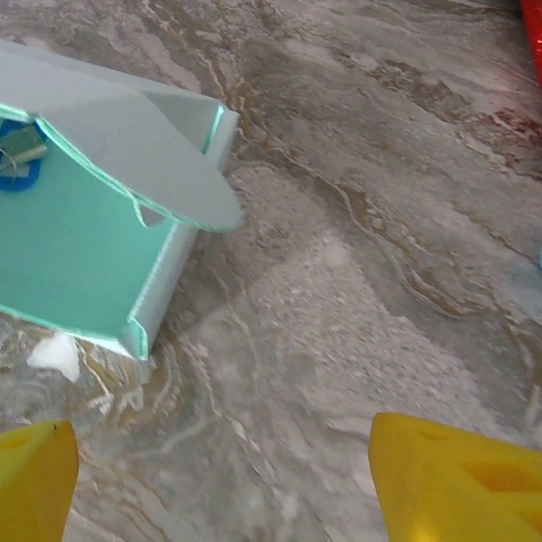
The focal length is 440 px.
What distance along the pointing axis separates the jaws from the box at (25, 243), in centimetres?
11 cm more.
Align with the box at (25, 243): left or right?
Left.
